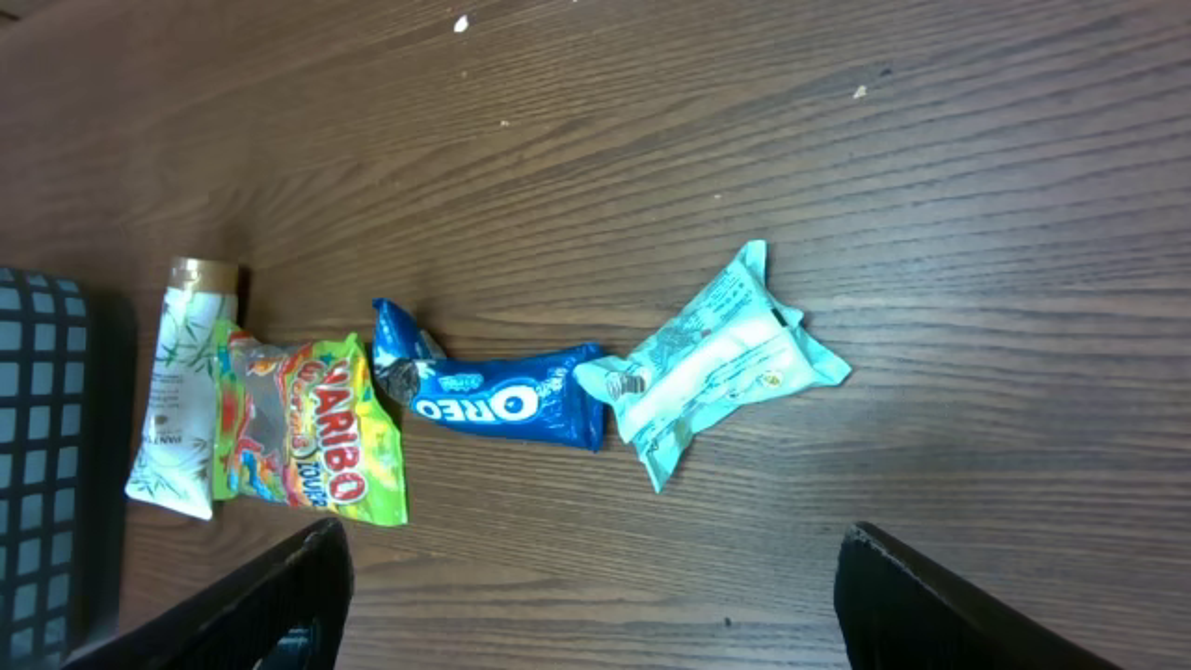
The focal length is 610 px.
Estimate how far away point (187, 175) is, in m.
0.550
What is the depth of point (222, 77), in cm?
53.5
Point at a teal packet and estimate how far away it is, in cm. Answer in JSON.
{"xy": [734, 354], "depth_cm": 28.5}
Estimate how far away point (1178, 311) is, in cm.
25.0
